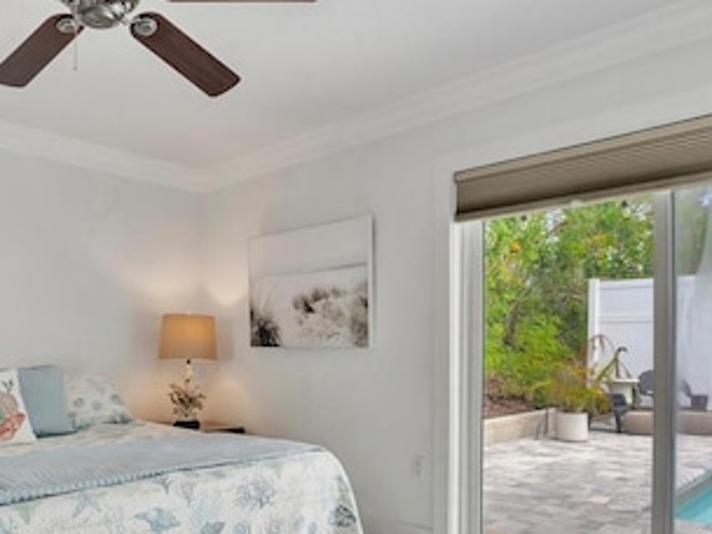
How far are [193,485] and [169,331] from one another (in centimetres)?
208

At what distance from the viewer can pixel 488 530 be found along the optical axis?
11.1 feet

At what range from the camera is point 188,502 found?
6.85 ft

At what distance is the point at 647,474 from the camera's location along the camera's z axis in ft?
9.69

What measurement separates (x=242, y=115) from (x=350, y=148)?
2.21ft

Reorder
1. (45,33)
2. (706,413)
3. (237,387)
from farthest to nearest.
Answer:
(237,387) → (706,413) → (45,33)

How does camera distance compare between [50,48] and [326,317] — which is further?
[326,317]

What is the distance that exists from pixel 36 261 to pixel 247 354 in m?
1.54

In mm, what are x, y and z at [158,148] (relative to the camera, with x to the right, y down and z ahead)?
(-1354, -782, 4139)

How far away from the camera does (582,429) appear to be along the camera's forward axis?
3.22 meters

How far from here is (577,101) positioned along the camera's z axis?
3.12m

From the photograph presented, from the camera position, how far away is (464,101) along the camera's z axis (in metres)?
3.43

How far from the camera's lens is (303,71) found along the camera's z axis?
3160 mm

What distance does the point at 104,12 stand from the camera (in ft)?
5.89

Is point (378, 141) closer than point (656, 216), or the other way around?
point (656, 216)

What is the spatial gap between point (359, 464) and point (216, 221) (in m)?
2.11

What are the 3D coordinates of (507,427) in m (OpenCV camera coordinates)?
(0.77, 0.88, 3.45)

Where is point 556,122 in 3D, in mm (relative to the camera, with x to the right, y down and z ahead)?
(862, -627, 3159)

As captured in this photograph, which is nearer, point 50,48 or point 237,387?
point 50,48

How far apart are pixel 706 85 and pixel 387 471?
89.7 inches

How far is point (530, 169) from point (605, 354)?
938 millimetres

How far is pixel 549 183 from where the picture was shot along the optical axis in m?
3.17

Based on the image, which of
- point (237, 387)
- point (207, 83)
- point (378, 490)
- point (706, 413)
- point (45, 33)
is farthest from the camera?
point (237, 387)
